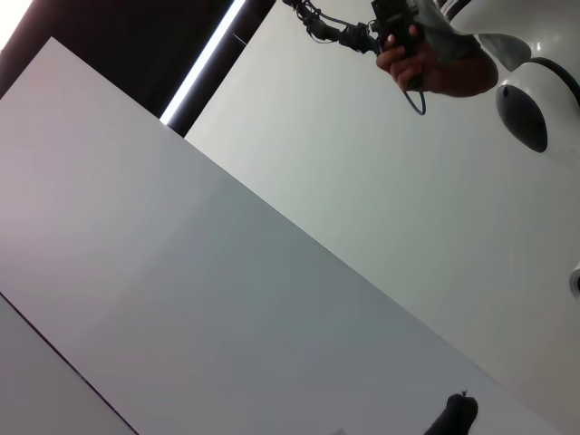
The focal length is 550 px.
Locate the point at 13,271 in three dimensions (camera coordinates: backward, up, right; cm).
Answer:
(-97.1, -9.0, -47.1)

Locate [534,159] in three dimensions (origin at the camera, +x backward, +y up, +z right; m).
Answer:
(-1.664, 0.180, 0.747)

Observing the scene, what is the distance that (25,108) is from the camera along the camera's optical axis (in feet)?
3.498

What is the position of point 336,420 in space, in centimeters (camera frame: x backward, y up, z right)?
(-77.2, -27.8, 7.3)

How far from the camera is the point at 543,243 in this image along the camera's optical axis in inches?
63.11

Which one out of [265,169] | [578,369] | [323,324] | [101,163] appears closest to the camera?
[323,324]

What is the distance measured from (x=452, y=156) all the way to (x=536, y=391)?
2.375 ft

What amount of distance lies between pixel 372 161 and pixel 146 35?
54.10 inches

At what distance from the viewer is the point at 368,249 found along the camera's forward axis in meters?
1.745

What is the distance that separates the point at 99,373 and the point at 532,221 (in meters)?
1.283

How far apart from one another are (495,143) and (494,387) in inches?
45.02

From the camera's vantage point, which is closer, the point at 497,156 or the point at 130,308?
the point at 130,308

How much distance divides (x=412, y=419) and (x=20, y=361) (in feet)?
1.959

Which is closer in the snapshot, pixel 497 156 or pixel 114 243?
pixel 114 243

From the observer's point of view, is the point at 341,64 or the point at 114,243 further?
the point at 341,64

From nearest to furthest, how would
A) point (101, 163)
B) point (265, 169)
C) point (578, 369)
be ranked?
point (101, 163) < point (578, 369) < point (265, 169)

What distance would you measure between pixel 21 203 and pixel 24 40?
1.918 meters

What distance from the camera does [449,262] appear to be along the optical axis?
5.476 feet

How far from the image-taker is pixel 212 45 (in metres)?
2.473

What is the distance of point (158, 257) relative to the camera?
0.908 meters

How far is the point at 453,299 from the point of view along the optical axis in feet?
5.394

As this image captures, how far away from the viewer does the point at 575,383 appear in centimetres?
150.8

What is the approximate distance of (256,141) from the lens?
6.358 feet
